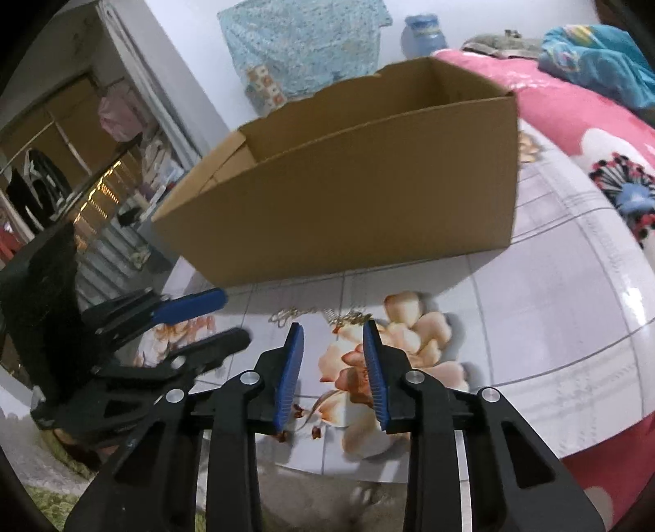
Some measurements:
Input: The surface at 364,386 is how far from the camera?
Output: 14.2 cm.
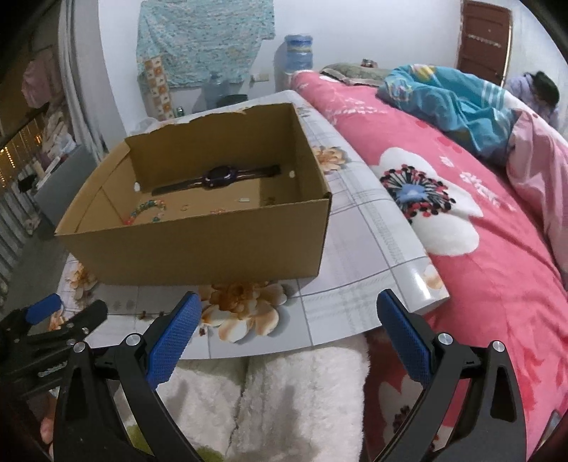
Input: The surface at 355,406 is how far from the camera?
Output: 15.7 cm.
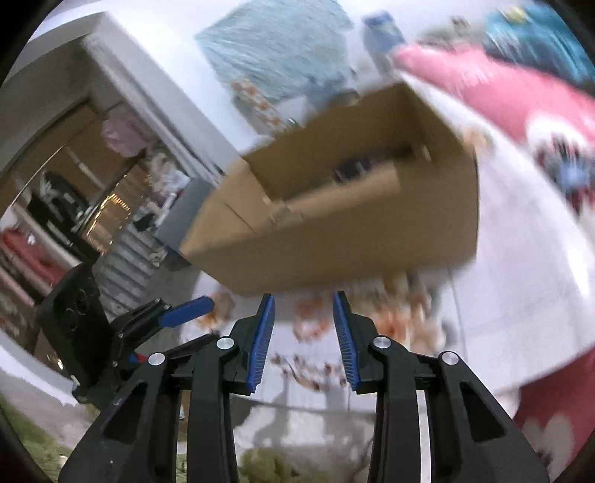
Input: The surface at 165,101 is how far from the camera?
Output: 131.6 cm.
